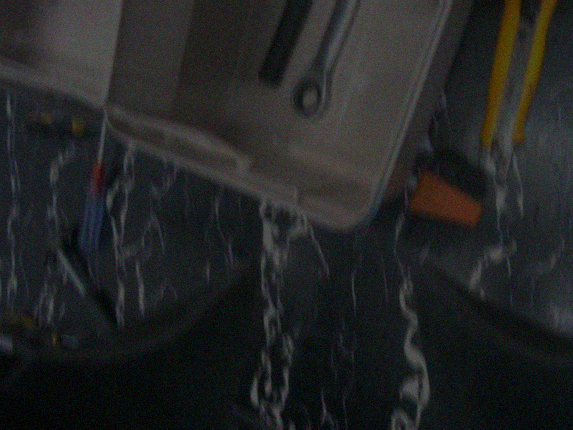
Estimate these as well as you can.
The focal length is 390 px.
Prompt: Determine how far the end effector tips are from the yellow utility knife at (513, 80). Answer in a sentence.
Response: Measured at the fingertips, my distance to the yellow utility knife at (513, 80) is 196 mm.

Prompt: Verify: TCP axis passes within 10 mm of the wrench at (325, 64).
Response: no

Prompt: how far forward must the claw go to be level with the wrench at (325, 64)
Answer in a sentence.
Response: In the gripper's forward direction, the gap from the tips to the wrench at (325, 64) measures 214 mm.

